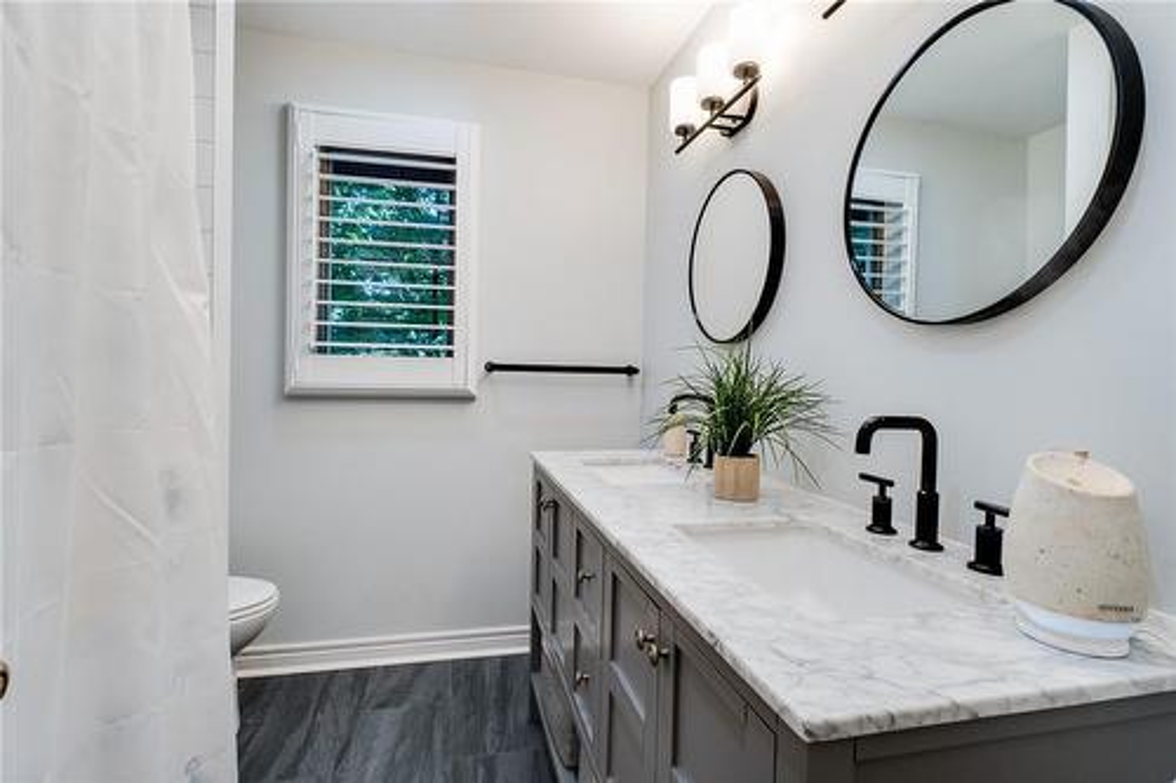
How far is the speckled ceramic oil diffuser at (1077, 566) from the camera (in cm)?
61.9
